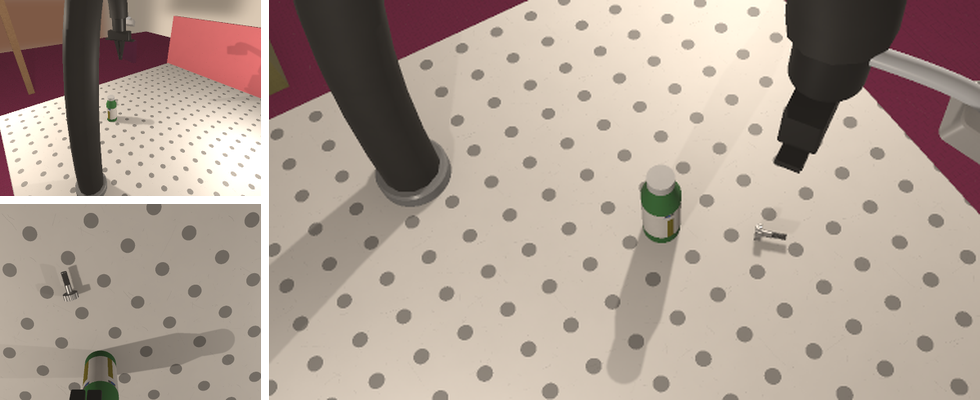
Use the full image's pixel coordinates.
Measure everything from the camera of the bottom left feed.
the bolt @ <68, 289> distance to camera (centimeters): 36
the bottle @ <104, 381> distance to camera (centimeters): 34
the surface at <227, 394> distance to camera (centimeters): 45
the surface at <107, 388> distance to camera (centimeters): 33
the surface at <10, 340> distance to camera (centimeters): 39
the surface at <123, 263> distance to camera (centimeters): 37
